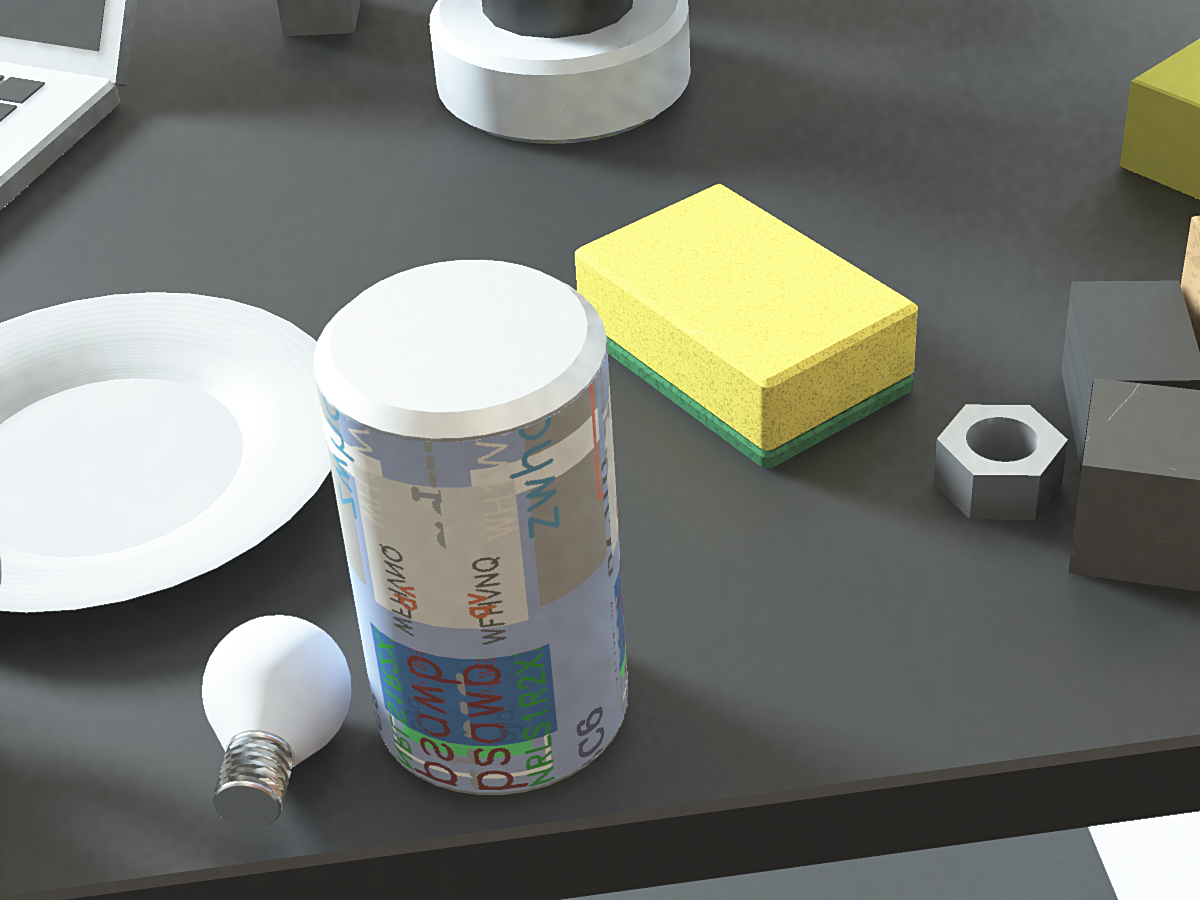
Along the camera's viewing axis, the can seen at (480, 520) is 43.9 centimetres out.
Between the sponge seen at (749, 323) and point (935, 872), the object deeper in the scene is point (935, 872).
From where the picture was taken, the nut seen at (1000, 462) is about 56.5 centimetres away.
